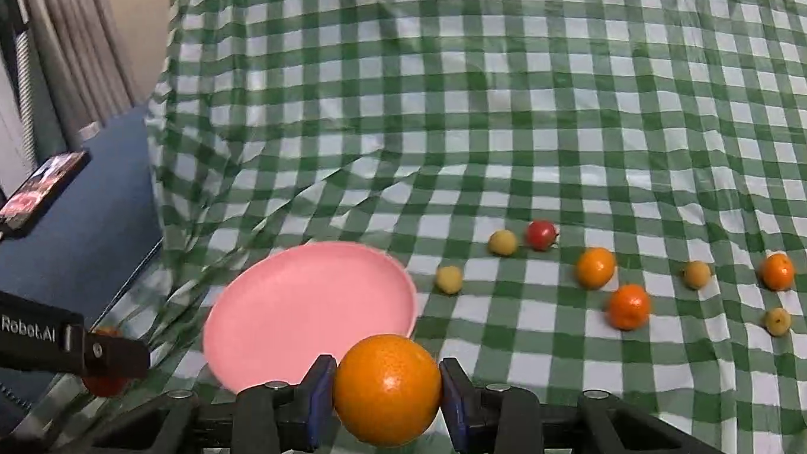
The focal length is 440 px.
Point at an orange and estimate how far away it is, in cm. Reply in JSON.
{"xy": [388, 389], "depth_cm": 11.7}
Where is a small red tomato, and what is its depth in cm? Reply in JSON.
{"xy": [542, 234], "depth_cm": 43.0}
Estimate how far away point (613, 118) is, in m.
0.510
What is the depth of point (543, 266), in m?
0.422
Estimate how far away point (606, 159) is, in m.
0.509
